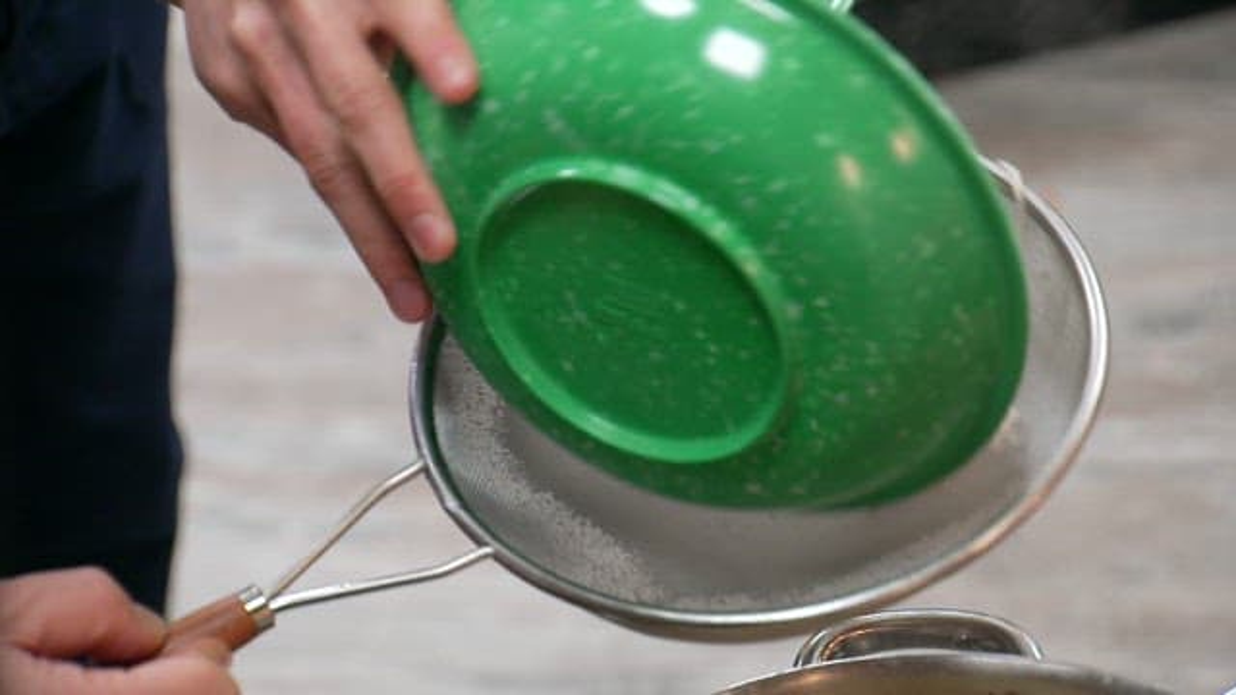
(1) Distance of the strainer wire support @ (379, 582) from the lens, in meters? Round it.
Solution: 0.90
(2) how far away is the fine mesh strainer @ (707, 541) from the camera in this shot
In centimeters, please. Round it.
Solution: 93
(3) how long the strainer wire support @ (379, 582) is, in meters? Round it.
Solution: 0.07
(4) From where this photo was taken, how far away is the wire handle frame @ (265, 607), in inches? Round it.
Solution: 36
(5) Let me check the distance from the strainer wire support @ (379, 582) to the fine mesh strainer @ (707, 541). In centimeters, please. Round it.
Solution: 11
